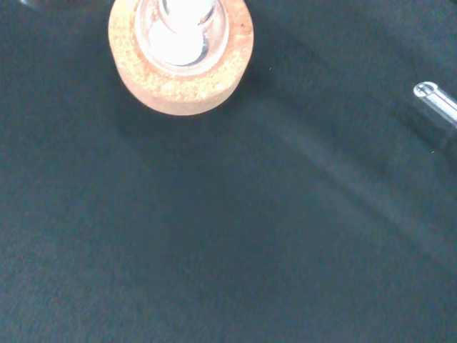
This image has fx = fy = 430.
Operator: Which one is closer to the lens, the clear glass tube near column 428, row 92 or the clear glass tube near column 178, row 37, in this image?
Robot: the clear glass tube near column 178, row 37
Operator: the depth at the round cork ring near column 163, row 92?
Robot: roughly 234 mm
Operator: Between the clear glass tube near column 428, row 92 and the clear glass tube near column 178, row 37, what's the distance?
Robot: roughly 162 mm
